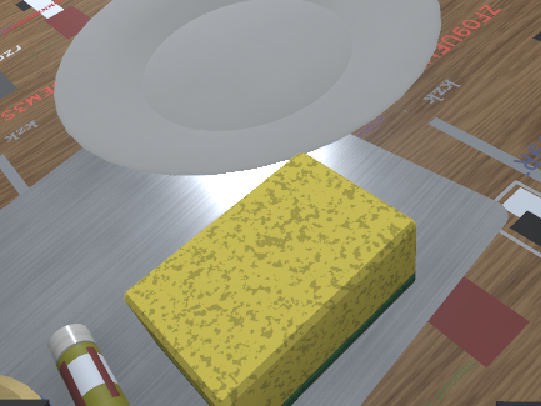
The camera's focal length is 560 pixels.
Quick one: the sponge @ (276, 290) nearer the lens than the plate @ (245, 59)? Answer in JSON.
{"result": true}

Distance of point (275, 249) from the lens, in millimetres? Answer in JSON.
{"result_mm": 207}

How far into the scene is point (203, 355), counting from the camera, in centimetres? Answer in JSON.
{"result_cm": 18.5}

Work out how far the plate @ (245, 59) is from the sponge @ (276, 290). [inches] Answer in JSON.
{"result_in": 7.6}

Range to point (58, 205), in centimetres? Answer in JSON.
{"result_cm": 30.0}

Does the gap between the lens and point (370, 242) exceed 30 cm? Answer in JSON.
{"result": false}

